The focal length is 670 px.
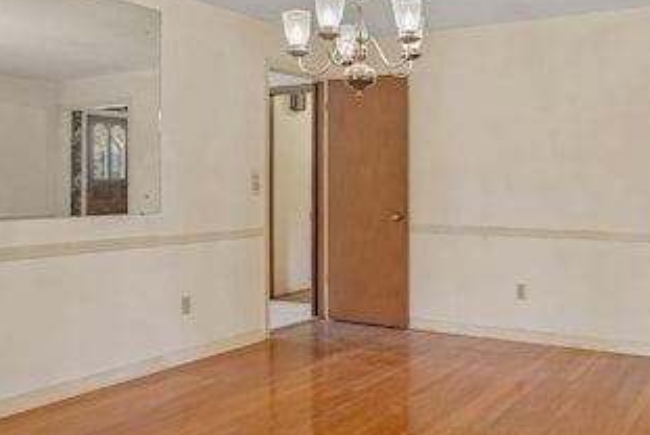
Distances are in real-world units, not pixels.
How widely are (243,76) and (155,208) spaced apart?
4.00 ft

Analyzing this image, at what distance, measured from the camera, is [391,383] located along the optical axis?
4.05 metres

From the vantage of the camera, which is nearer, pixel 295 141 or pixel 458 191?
pixel 458 191

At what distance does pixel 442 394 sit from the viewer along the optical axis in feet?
12.5

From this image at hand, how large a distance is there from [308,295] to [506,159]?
3015 mm

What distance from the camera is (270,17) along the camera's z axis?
5.09m

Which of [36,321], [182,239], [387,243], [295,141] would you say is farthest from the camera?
[295,141]

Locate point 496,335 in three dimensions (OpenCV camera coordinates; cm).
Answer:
(133, 91, 507)

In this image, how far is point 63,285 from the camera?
4.08m

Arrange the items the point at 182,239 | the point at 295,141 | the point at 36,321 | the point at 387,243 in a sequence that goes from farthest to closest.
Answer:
the point at 295,141
the point at 387,243
the point at 182,239
the point at 36,321

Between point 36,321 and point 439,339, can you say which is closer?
point 36,321

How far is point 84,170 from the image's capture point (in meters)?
4.14

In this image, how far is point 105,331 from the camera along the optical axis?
169 inches

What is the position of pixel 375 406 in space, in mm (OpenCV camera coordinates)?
(285, 1010, 3645)

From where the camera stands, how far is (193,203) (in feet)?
15.7

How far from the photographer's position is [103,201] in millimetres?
4258

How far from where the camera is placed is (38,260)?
397cm

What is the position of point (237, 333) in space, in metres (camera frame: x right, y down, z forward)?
(-0.61, 0.84, 5.11)

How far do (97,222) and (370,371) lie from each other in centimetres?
189

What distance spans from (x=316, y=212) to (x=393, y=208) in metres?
0.87

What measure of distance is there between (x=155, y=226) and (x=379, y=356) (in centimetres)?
173

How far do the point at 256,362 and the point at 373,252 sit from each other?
4.90ft
